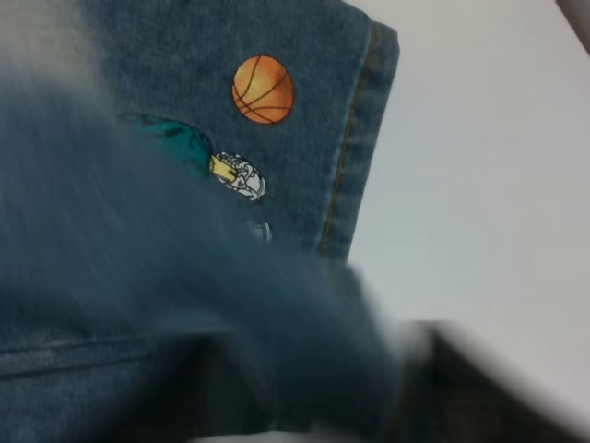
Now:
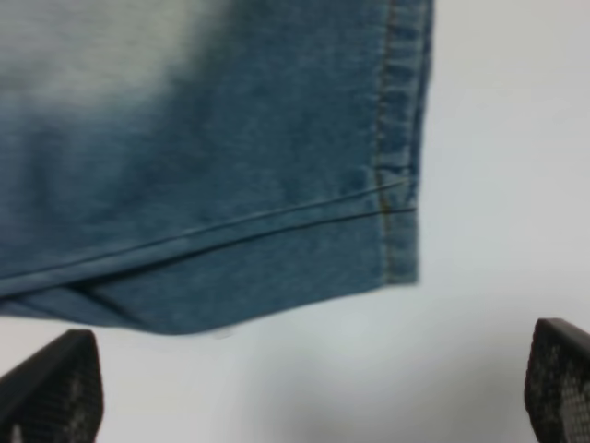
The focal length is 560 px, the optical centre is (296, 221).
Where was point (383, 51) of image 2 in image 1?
[327, 183]
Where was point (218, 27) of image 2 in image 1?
[160, 115]
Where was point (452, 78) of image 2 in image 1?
[385, 223]
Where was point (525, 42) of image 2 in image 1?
[459, 206]
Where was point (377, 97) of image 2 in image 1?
[311, 228]
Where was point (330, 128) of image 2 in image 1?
[255, 249]
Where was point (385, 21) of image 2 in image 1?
[336, 154]
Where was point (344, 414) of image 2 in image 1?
out of view
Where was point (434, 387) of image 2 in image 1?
out of view
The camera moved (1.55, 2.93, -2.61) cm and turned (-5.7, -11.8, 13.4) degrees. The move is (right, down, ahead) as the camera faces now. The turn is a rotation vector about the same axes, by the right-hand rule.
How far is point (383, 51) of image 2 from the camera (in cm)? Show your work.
In image 1: (327, 183)
Lens distortion: small
With the camera's turn undone = (327, 183) rotated by (5.7, 11.8, -13.4) degrees = (429, 104)
Shift in y = 104 - 51 = 53 px
Pixels from centre = 104 - 221 = -117 px
Depth = (focal length × move down - pixels from centre × move ahead) / shift = (560 × 2.93 - (-117) × (-2.61)) / 53 = (1640.8 - 305.37) / 53 = 1335.43 / 53 = 25.2 cm
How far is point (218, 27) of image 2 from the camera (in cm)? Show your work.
In image 1: (160, 115)
Lens distortion: small
With the camera's turn undone = (160, 115) rotated by (5.7, 11.8, -13.4) degrees = (249, 82)
Shift in y = 82 - 27 = 55 px
Pixels from centre = 82 - 221 = -139 px
Depth = (focal length × move down - pixels from centre × move ahead) / shift = (560 × 2.93 - (-139) × (-2.61)) / 55 = (1640.8 - 362.79) / 55 = 1278.01 / 55 = 23.2 cm
